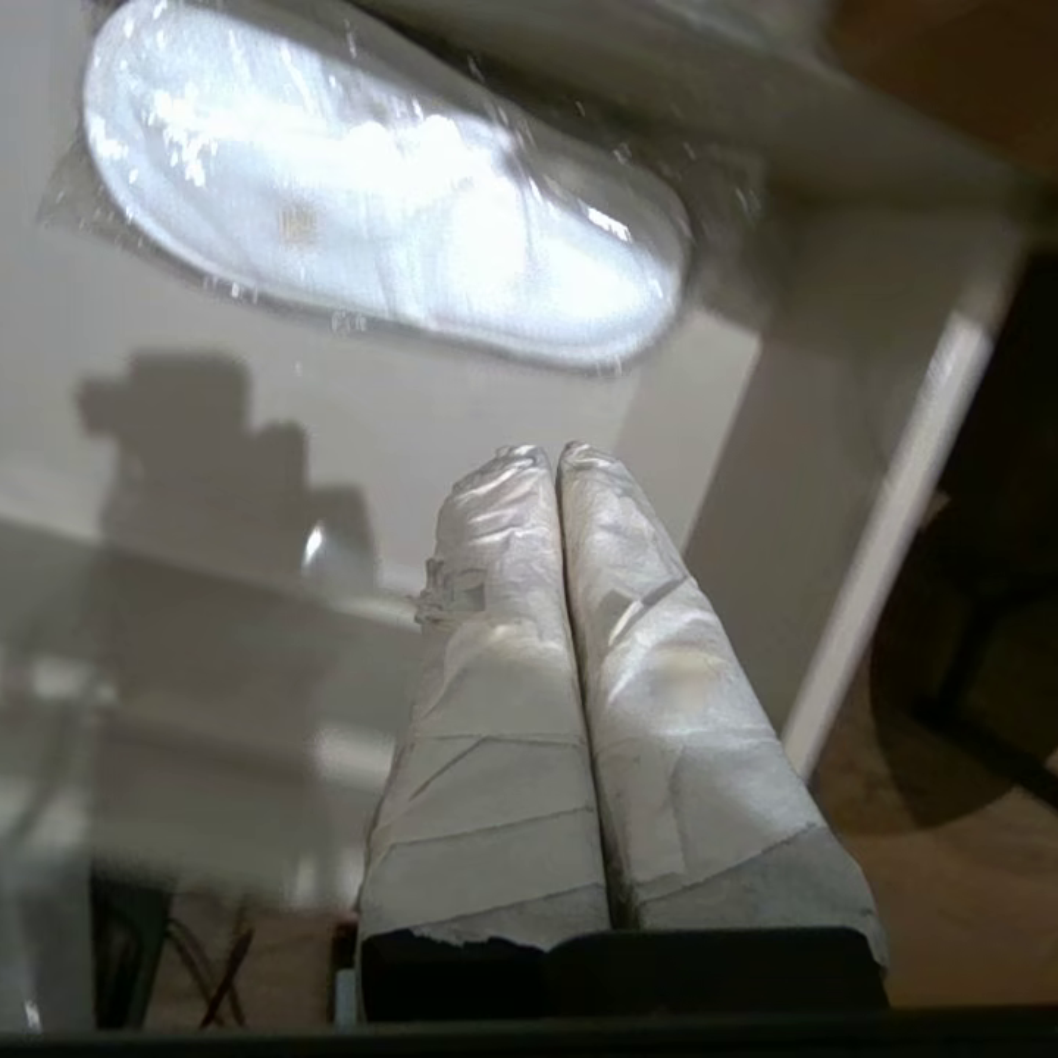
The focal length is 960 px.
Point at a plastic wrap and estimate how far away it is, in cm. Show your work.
Pixel: (300, 163)
Opposite edges: (87, 73), (684, 302)
Span in the image = √((684 - 87)² + (302 - 73)²) = 639 px
True span ≈ 27.4 cm
Depth = focal length × true span / span in the image = 960 × 27.4 / 639 = 41.2 cm
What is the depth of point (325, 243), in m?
0.419
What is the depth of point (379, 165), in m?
0.407
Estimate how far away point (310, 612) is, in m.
0.471
